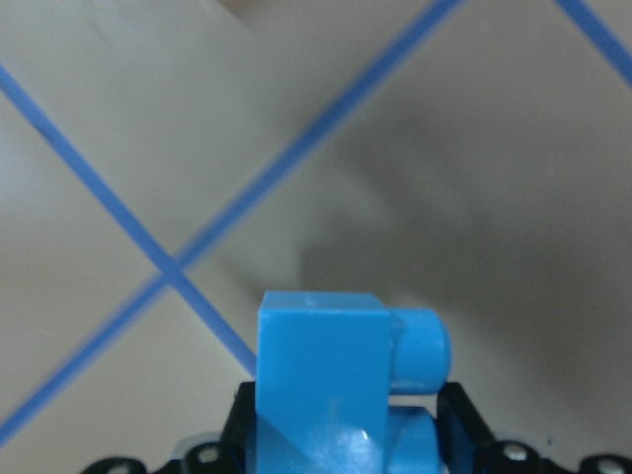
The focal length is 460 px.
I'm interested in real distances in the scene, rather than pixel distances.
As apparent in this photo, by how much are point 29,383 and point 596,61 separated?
0.352m

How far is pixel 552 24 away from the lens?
0.225m

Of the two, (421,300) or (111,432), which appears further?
(111,432)

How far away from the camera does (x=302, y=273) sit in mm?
246

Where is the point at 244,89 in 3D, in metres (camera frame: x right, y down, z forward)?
(-0.039, -0.079, 0.243)

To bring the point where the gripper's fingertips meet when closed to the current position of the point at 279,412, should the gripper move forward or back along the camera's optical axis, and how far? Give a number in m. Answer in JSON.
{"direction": "back", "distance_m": 0.033}

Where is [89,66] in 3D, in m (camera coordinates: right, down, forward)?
(-0.126, -0.095, 0.251)

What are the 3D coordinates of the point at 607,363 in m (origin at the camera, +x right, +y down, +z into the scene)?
(0.148, 0.064, 0.233)

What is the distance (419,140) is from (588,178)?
0.086 meters

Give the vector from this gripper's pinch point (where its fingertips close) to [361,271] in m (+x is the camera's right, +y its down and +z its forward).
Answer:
(0.011, -0.040, 0.083)

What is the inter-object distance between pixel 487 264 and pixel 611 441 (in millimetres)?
112

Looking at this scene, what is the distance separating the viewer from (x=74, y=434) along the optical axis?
26.3 centimetres

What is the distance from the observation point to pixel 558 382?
9.28 inches

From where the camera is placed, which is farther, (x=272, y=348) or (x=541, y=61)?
(x=541, y=61)

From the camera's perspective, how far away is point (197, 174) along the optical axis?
0.248 metres

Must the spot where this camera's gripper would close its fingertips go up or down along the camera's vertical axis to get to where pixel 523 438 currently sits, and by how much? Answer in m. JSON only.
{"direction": "down", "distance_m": 0.047}

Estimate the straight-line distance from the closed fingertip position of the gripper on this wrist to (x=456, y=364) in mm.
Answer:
99

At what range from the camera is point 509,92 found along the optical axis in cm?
23.0

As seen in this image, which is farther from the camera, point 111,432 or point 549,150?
point 111,432

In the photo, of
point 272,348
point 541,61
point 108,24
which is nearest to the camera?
point 272,348

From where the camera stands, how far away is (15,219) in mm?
260

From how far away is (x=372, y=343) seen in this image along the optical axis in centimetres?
12.7

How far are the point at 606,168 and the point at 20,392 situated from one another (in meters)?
0.343

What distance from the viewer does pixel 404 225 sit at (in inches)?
9.41

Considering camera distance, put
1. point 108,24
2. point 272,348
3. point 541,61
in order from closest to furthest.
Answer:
point 272,348 < point 541,61 < point 108,24

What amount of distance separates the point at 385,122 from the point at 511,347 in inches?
5.23

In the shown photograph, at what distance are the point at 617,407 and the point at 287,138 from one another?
22.0 cm
